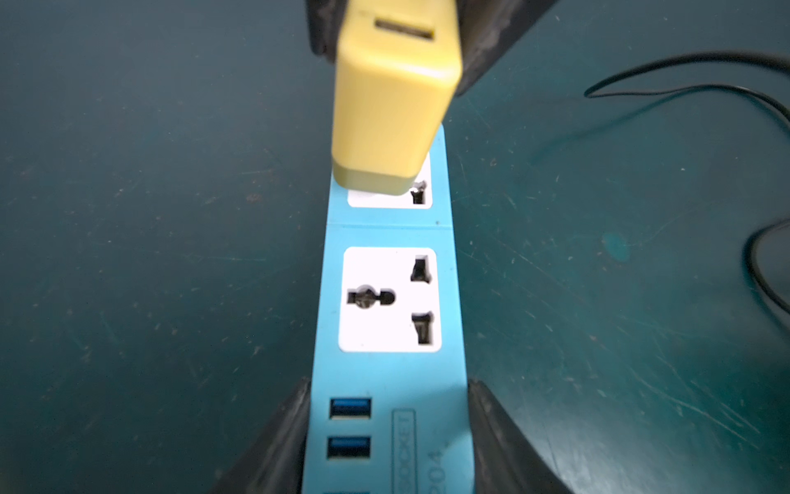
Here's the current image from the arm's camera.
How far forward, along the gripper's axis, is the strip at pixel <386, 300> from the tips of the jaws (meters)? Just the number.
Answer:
0.015
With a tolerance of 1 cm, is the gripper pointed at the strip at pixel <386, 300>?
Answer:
No.
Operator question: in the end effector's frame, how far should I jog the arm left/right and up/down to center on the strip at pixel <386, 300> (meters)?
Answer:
0.002 left, then 0.028 up
